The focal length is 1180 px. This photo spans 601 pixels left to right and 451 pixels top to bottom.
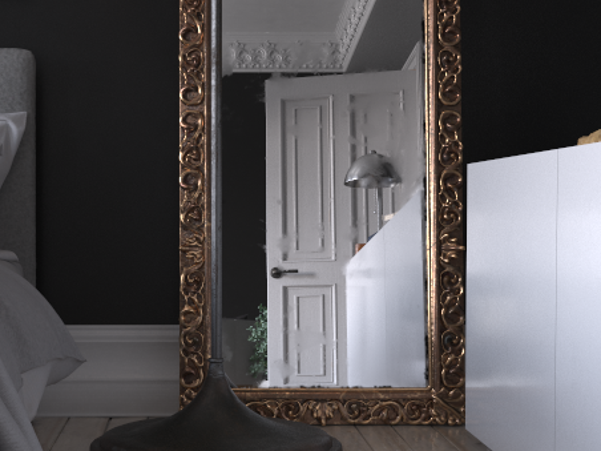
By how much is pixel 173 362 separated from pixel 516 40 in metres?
1.69

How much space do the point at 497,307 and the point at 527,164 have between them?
49 centimetres

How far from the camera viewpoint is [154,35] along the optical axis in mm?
4199

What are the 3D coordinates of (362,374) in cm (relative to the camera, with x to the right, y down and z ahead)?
(21, 51, 408)

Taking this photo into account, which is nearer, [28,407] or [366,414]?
[28,407]

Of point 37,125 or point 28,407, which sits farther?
point 37,125

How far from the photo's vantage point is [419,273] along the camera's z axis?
4.12m

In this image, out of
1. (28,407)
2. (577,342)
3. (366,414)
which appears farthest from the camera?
(366,414)

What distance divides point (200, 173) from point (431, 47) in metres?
0.92

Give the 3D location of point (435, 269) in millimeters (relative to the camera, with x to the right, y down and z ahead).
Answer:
(462, 152, 4104)

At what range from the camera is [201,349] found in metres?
4.02

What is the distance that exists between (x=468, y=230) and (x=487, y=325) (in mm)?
366

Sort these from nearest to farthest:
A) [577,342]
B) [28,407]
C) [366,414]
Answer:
[577,342] → [28,407] → [366,414]

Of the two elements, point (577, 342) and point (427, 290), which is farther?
point (427, 290)

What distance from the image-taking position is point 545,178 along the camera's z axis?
294 cm

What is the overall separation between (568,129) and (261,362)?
1.40 m

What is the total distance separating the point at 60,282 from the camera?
4.18 m

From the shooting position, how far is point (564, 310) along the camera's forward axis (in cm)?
278

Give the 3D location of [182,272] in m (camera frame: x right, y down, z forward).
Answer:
(-0.40, 0.16, 4.03)

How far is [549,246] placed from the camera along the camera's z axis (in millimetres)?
2899

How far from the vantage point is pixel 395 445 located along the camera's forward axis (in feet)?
12.2

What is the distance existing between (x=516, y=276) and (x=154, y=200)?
1.51 meters

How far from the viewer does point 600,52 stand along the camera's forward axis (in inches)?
171
